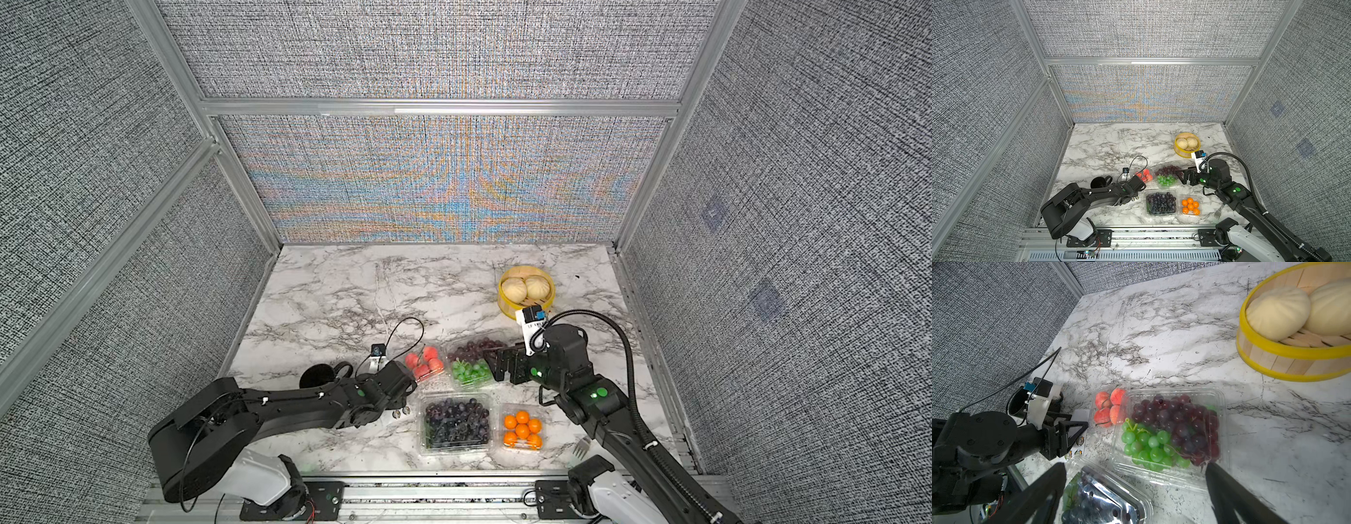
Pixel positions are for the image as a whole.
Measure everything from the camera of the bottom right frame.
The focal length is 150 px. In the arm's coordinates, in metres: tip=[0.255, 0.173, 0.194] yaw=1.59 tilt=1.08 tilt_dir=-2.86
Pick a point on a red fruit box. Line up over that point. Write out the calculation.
Red fruit box: at (1107, 409)
Where the gripper would land: (1185, 481)
Gap right in the picture ≈ -0.145 m
Gap up in the picture ≈ 0.132 m
Picture right, in the arm's axes = (cos(yaw), sin(yaw)) = (cos(1.59), sin(1.59)) = (-0.019, 1.000)
Picture up, in the arm's axes = (-sin(yaw), cos(yaw)) = (-1.000, -0.019)
Move = gap right · picture right + gap up · picture up = -0.145 · (-0.019, 1.000) + 0.132 · (-1.000, -0.019) = (-0.129, -0.148) m
Target = tip + move = (0.255, 0.173) + (-0.129, -0.148) = (0.126, 0.025) m
Distance to move = √((-0.129)² + (-0.148)²) = 0.196 m
Lined up to begin with (within 0.02 m)? 0.196 ≥ 0.02, so no
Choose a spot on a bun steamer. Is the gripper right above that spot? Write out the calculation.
Bun steamer: at (1272, 361)
Where the gripper would land: (1185, 481)
Gap right in the picture ≈ 0.160 m
Gap up in the picture ≈ 0.146 m
Picture right, in the arm's axes = (cos(yaw), sin(yaw)) = (cos(1.59), sin(1.59)) = (-0.019, 1.000)
Picture up, in the arm's axes = (-sin(yaw), cos(yaw)) = (-1.000, -0.019)
Move = gap right · picture right + gap up · picture up = 0.160 · (-0.019, 1.000) + 0.146 · (-1.000, -0.019) = (-0.149, 0.157) m
Target = tip + move = (0.255, 0.173) + (-0.149, 0.157) = (0.106, 0.330) m
Distance to move = √((-0.149)² + 0.157²) = 0.216 m
Lined up (within 0.02 m)? 0.216 ≥ 0.02, so no
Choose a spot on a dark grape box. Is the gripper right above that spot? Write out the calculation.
Dark grape box: at (1104, 498)
Where the gripper would land: (1185, 481)
Gap right in the picture ≈ -0.107 m
Gap up in the picture ≈ -0.021 m
Picture right, in the arm's axes = (cos(yaw), sin(yaw)) = (cos(1.59), sin(1.59)) = (-0.019, 1.000)
Picture up, in the arm's axes = (-sin(yaw), cos(yaw)) = (-1.000, -0.019)
Move = gap right · picture right + gap up · picture up = -0.107 · (-0.019, 1.000) + (-0.021) · (-1.000, -0.019) = (0.023, -0.107) m
Target = tip + move = (0.255, 0.173) + (0.023, -0.107) = (0.278, 0.066) m
Distance to move = √(0.023² + (-0.107)²) = 0.109 m
Lined up (within 0.02 m)? 0.109 ≥ 0.02, so no
